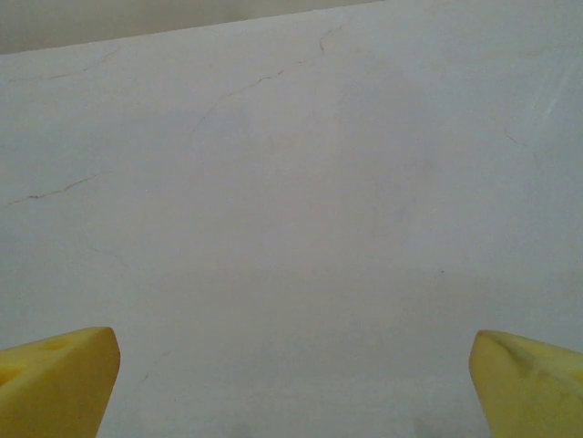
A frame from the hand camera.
Q1. Please tell me whether the point at x=491, y=181 or the point at x=209, y=83 is farther from the camera. Answer in JSON.
A1. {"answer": "point at x=209, y=83"}

Q2. Please tell me whether the point at x=334, y=112 or the point at x=535, y=318 is farther from the camera. Answer in JSON.
A2. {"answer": "point at x=334, y=112"}

Q3. Please tell me whether the point at x=309, y=15 or the point at x=310, y=140 is farther from the camera. Answer in JSON.
A3. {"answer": "point at x=309, y=15"}

Q4. Let me know the depth of the point at x=535, y=67. (Unit: cm) Answer in JSON.
A4. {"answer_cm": 26.0}

Q5. how far is the point at x=309, y=15 from the point at x=310, y=140 in real life
(Unit: cm) Answer in JSON.
A5. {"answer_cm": 19.7}

